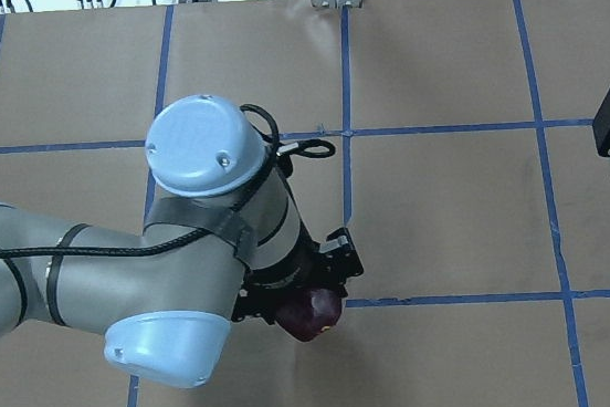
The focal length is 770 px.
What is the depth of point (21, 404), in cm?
85.9
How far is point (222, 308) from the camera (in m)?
0.53
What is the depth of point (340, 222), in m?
0.93
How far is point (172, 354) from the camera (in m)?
0.50
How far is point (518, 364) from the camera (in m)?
0.84
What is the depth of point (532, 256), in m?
0.90
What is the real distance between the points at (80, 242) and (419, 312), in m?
0.44
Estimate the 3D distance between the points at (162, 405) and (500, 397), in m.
0.36
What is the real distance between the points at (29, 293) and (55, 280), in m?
0.02
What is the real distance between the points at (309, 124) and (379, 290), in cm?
25.3
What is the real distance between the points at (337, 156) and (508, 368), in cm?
33.9
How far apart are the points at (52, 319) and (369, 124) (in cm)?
56.3
